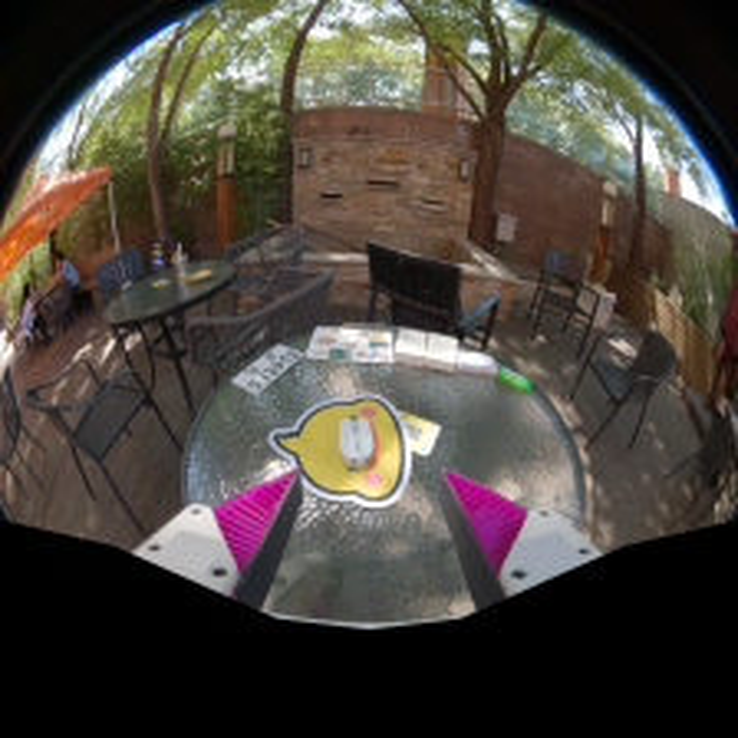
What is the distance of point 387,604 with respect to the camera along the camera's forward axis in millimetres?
271

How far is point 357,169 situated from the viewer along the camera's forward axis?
10.899 feet

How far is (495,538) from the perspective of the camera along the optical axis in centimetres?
8.5

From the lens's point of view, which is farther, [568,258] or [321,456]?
[568,258]

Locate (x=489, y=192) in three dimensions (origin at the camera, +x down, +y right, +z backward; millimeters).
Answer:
(-2496, 1705, -3281)

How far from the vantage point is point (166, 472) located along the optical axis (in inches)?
43.23

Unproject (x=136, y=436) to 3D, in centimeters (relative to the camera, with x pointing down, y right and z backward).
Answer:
(40.3, -136.9, -123.1)

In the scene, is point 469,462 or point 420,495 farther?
point 469,462

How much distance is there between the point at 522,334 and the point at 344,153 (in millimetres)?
3290

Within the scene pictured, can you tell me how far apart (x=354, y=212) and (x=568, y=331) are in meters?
3.231

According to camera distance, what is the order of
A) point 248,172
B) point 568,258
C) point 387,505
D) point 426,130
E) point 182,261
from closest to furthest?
1. point 387,505
2. point 182,261
3. point 568,258
4. point 248,172
5. point 426,130

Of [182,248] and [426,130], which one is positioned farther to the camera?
[182,248]

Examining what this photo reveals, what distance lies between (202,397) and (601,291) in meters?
4.210

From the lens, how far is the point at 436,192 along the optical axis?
348.5 cm

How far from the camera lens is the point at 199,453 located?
43.1 cm

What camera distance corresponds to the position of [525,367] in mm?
2023

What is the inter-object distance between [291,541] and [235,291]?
188.5cm

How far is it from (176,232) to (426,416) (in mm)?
4710

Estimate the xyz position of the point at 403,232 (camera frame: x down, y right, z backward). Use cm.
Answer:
(-198.3, 49.8, -387.2)

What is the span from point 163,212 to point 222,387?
419.4cm

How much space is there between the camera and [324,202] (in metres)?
3.620

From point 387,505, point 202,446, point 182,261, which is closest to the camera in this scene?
point 387,505

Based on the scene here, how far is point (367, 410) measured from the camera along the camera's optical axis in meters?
0.554
